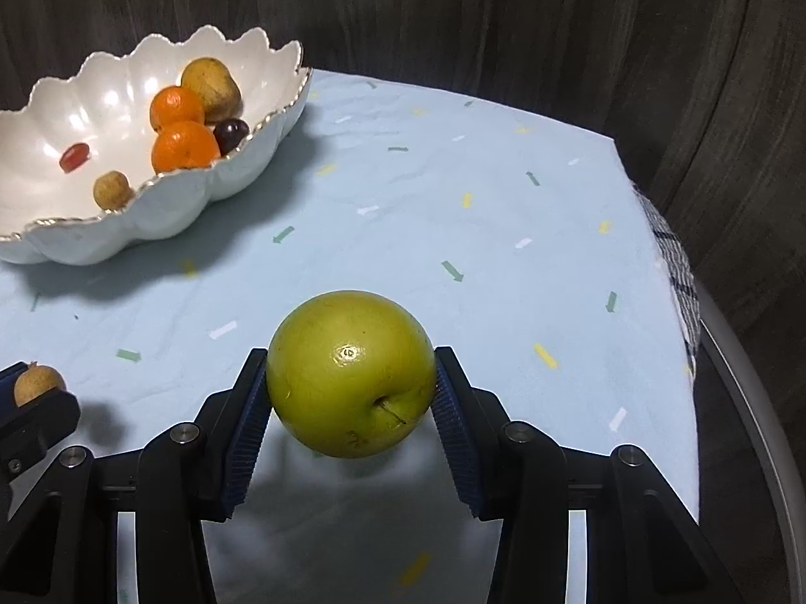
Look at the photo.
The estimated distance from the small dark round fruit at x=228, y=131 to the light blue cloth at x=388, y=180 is 11.5 cm.
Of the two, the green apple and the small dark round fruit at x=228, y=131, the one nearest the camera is the green apple.
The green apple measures 4.5 cm across.
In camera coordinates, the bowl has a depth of 22.3 cm.
